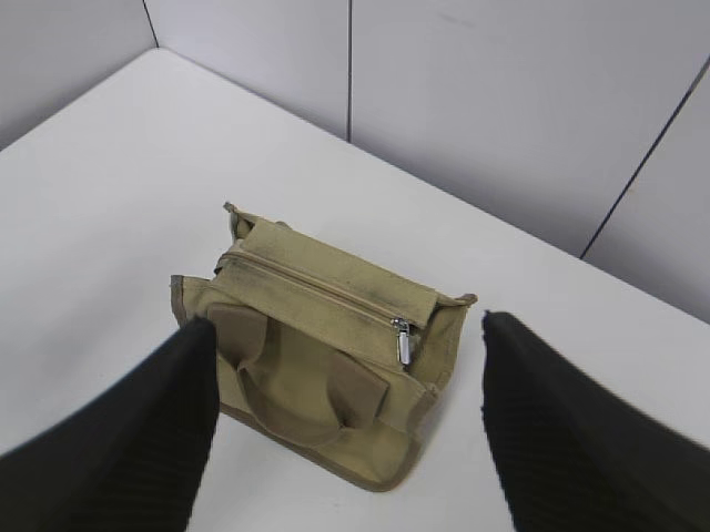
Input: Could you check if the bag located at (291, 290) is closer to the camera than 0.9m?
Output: yes
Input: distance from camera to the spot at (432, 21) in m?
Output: The distance between the lens and the spot at (432, 21) is 0.613m.
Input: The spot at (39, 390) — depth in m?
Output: The spot at (39, 390) lies at roughly 0.606m from the camera.
